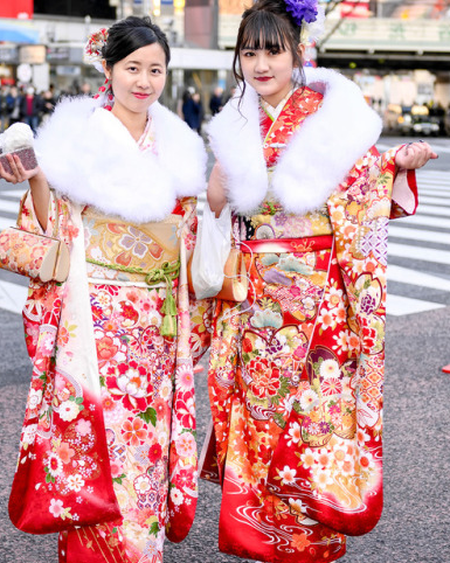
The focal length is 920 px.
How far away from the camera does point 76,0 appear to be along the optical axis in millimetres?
35256

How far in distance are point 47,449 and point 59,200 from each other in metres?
0.70

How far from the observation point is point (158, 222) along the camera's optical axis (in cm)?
261

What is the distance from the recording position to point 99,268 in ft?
8.45

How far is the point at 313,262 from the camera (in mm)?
2600

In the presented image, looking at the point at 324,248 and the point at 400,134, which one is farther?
the point at 400,134

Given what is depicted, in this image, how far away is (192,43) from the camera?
30.9 metres

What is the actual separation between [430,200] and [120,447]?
1110 centimetres

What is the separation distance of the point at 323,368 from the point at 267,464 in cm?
32

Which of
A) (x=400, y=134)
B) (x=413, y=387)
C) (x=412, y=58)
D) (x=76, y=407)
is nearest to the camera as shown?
(x=76, y=407)

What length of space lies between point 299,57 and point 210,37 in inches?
1147

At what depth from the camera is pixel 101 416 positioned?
8.35 ft

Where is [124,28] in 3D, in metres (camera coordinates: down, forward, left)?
(-0.71, 2.56, 0.28)

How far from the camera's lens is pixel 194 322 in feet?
9.14

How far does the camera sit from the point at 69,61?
94.0ft

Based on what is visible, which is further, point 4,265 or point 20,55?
point 20,55

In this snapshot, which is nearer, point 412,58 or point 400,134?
point 400,134

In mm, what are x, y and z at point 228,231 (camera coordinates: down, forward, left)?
(-143, 2647, -10)

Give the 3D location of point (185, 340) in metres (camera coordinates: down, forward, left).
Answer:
(0.17, 2.69, 0.12)

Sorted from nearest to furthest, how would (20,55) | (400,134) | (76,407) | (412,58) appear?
(76,407)
(20,55)
(400,134)
(412,58)

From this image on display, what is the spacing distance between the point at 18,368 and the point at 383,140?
26.7m

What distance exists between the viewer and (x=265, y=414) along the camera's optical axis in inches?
104

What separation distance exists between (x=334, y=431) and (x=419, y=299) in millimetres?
4214
